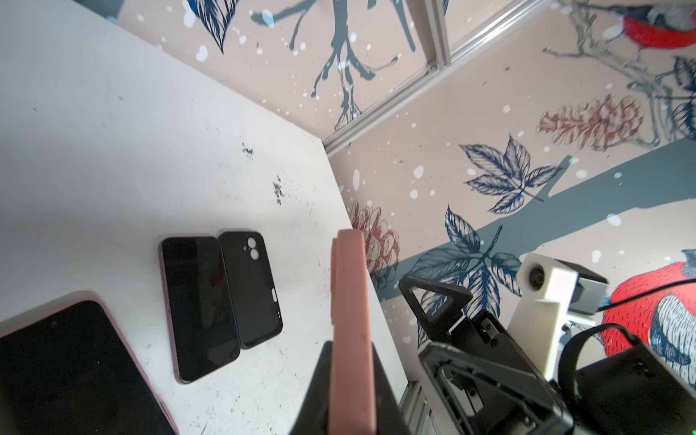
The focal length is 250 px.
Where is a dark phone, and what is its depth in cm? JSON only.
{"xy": [201, 313], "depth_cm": 28.1}
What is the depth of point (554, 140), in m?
0.557
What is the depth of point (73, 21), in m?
0.298
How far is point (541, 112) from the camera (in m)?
0.573
